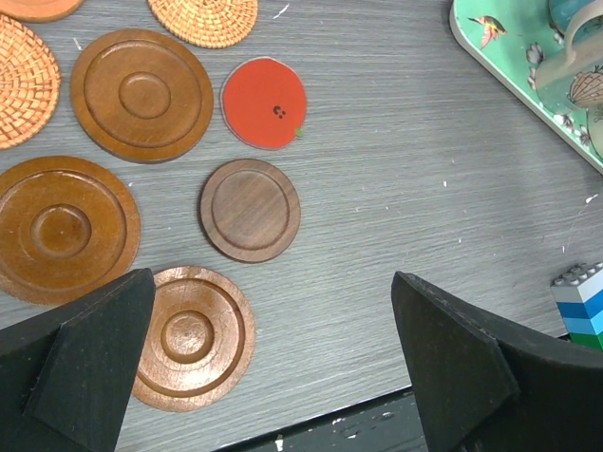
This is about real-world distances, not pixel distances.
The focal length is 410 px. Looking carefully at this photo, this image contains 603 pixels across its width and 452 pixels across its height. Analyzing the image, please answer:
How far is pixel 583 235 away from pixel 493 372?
1.769ft

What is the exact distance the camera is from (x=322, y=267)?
14.71 inches

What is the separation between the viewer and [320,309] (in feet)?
1.207

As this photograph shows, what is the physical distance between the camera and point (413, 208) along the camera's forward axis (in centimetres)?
42.3

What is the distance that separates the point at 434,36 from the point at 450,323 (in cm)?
44.8

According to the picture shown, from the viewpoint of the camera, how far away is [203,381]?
1.023 ft

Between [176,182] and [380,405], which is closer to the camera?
[176,182]

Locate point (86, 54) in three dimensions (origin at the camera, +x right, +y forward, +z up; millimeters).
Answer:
(-166, 306, 132)

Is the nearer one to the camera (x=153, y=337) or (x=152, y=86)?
(x=153, y=337)

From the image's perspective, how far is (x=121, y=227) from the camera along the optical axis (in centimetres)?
30.0

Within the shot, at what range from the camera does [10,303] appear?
10.76 inches

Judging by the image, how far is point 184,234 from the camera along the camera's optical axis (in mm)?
328

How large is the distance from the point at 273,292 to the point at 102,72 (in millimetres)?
224

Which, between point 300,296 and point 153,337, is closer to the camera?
point 153,337

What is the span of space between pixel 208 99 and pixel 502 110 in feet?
1.152

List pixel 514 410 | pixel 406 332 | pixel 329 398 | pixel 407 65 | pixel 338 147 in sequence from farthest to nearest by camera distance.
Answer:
pixel 407 65
pixel 338 147
pixel 329 398
pixel 406 332
pixel 514 410

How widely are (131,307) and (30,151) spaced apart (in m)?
0.235

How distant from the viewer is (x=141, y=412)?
0.299m

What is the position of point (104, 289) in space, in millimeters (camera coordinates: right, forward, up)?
(-58, 116, -18)

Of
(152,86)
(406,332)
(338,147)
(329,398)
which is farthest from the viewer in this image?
(338,147)

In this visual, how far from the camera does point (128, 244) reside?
0.986 ft

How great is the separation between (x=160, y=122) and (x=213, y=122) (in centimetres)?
4.5

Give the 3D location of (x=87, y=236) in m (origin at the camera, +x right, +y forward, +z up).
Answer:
(-0.158, 0.293, -0.008)
